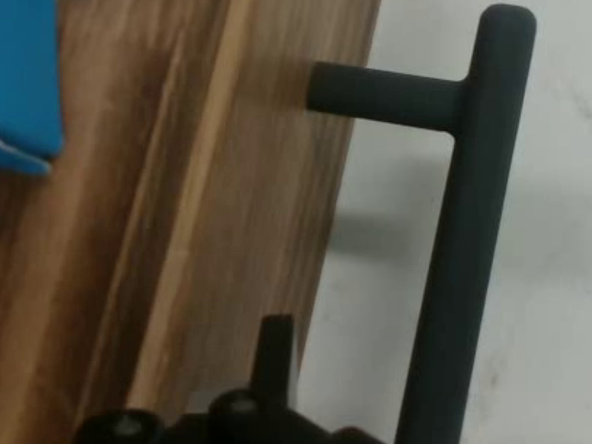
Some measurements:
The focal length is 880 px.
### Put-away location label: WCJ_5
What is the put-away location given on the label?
WCJ_5

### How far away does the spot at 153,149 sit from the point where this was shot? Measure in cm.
16.5cm

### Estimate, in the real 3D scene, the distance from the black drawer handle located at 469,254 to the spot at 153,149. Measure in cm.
8.4cm

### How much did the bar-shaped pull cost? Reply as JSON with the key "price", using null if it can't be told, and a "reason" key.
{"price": null, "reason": "The photo doesn't show what it cost."}

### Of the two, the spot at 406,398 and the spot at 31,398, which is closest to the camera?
the spot at 31,398

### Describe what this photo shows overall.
A close view shows a black bar handle sticking out from a brown piece of furniture, over a pale surface. Part of a blue object is at the upper left. Dark parts, probably the gripper's, show along the bottom edge.

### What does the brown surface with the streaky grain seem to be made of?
It seems to be made of wood.

